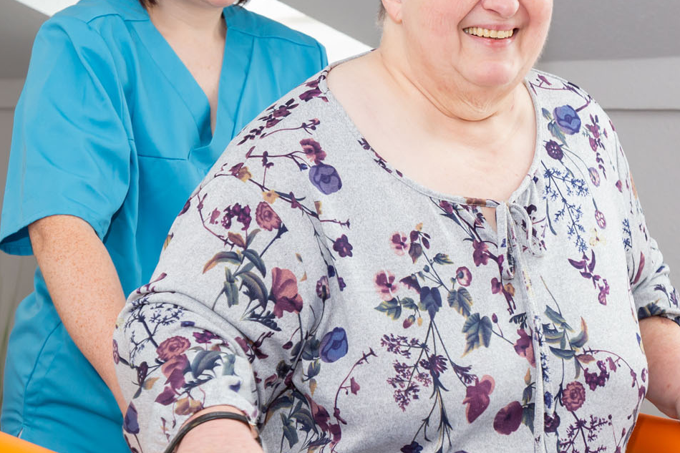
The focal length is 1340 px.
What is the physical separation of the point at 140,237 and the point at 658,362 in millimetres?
597

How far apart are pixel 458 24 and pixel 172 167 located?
0.48 m

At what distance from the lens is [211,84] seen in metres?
1.61

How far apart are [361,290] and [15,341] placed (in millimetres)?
643

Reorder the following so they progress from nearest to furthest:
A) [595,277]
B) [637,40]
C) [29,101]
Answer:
1. [595,277]
2. [29,101]
3. [637,40]

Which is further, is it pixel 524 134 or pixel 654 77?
pixel 654 77

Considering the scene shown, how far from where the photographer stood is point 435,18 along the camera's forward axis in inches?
46.6

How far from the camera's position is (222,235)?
1135 millimetres

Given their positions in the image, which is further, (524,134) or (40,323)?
(40,323)

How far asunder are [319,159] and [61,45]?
440 millimetres

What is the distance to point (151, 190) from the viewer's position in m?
1.54

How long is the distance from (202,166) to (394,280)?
48 cm

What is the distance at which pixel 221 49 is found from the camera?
1647 mm

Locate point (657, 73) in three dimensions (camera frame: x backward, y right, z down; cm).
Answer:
(-219, 53, -26)

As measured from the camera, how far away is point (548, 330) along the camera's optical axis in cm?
119

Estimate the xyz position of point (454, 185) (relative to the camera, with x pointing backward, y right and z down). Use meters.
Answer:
(-1.22, 0.10, -0.04)

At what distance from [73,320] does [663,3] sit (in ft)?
3.42

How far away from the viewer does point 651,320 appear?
141 centimetres

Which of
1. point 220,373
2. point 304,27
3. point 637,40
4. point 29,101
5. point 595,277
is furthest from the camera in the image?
point 304,27

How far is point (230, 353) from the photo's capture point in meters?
1.09

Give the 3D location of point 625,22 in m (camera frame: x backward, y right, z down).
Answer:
(-2.12, 0.46, -0.33)

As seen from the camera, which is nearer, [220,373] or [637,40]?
[220,373]

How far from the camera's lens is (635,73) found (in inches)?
88.1
